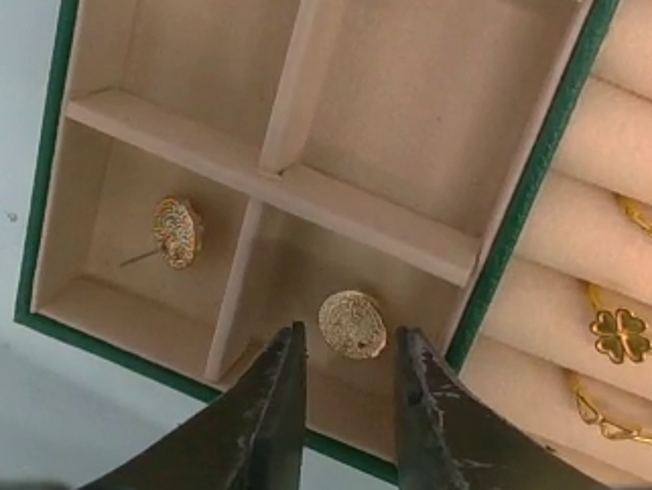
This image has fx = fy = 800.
does the spot at (602, 257) exceed 20 centimetres in distance from the camera
No.
does the spot at (110, 220) exceed 8 centimetres in distance from the camera
Yes.
does the spot at (498, 293) exceed 30 centimetres in distance from the camera
No.
does the spot at (106, 322) exceed 9 centimetres in distance from the camera
Yes.
does the spot at (393, 478) exceed 6.8 centimetres in distance from the camera
Yes.
does the spot at (299, 381) exceed 9 centimetres in distance from the camera
Yes.
